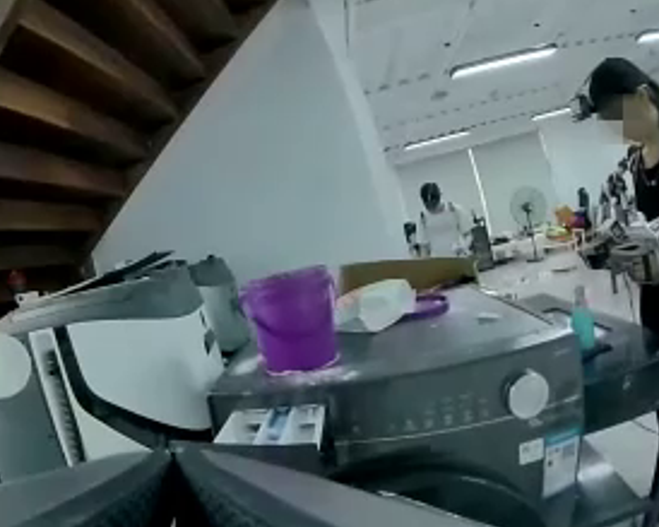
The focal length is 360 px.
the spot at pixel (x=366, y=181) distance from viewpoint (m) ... 1.99
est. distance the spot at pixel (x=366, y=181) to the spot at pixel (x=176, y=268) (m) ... 1.31
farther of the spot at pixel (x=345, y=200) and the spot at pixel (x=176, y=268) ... spot at pixel (x=345, y=200)
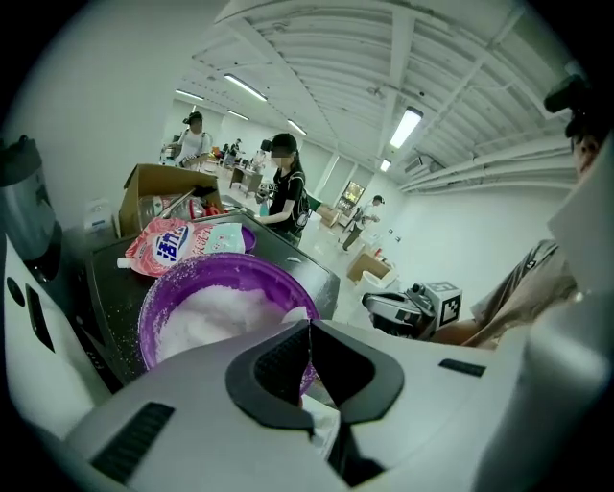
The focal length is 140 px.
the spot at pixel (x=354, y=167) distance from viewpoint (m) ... 4.94
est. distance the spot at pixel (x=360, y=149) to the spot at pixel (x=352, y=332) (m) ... 5.20
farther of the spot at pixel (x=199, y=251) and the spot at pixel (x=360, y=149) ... spot at pixel (x=360, y=149)
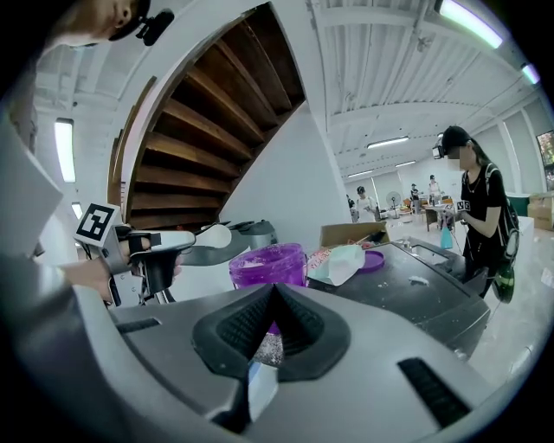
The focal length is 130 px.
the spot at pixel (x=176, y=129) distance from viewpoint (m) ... 0.75
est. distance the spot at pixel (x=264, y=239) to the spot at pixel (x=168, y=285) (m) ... 1.04
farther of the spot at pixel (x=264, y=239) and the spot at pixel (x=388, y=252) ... spot at pixel (x=264, y=239)
